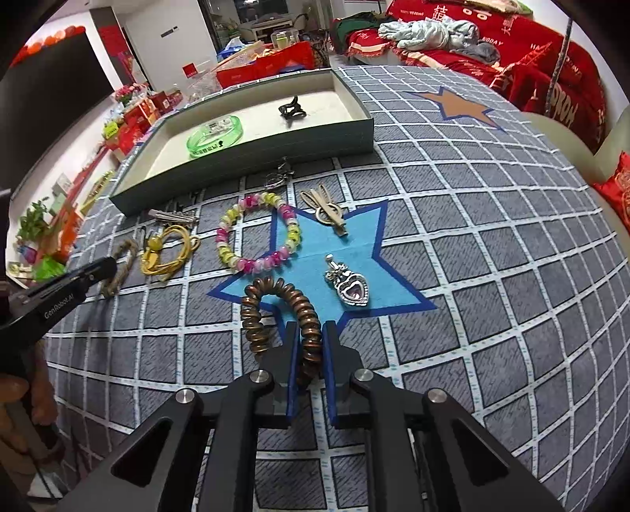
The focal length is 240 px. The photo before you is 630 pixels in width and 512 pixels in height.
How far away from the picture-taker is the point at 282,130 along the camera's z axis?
241 millimetres

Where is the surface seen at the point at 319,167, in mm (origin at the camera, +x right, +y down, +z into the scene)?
(10, -89, 201)

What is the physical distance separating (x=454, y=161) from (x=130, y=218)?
0.353 m

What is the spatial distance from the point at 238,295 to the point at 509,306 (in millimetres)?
179

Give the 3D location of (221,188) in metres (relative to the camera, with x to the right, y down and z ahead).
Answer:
(-0.083, -0.077, 0.211)

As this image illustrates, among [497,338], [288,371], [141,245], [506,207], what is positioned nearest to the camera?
[288,371]

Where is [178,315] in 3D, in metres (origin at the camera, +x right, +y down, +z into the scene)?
(-0.091, 0.033, 0.152)

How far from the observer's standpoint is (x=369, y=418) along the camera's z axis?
6.6 cm

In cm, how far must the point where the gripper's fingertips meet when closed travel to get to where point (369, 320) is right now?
3.4

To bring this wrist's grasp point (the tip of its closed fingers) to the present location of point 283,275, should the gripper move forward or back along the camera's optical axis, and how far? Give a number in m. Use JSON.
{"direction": "forward", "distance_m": 0.024}

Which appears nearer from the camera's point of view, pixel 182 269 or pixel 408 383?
pixel 408 383

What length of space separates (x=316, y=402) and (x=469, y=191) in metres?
0.195

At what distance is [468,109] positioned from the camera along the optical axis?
24.1 centimetres

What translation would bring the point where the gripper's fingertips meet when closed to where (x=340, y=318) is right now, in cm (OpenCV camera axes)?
(1.7, -0.9, 0.5)

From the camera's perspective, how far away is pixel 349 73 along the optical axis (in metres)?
0.351

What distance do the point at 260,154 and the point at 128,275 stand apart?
0.544 feet

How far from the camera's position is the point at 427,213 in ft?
0.522

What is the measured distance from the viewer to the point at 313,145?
0.631ft

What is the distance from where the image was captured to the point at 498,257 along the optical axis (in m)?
0.132

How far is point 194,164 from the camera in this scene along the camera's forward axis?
19.0 centimetres

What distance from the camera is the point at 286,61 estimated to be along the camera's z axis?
24.11 inches

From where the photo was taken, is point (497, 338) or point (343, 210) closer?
point (497, 338)

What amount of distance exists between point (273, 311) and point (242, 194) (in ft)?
0.373

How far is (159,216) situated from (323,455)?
23.2 cm

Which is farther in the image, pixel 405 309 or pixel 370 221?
pixel 370 221

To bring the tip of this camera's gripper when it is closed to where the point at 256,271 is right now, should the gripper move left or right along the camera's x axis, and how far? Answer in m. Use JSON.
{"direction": "left", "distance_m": 0.034}

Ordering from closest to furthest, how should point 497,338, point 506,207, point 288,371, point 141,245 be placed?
1. point 288,371
2. point 497,338
3. point 506,207
4. point 141,245
